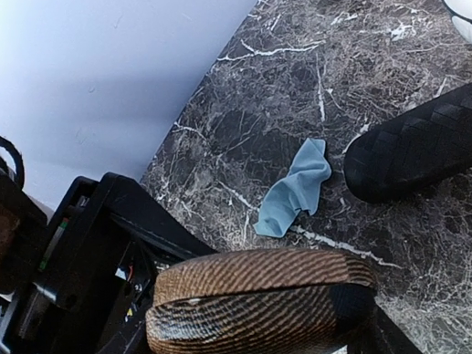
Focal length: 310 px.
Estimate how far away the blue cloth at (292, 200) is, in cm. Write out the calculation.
Physical span ≈ 10.0 cm
Edge pixels: (266, 236), (324, 157)
Span in pixels = √((324 - 266)² + (236 - 157)²) = 98 px
Depth = focal length × physical span / span in pixels = 310 × 10.0 / 98 = 31.6 cm
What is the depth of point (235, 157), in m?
0.437
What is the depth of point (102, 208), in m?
0.131
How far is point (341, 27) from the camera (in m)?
0.394
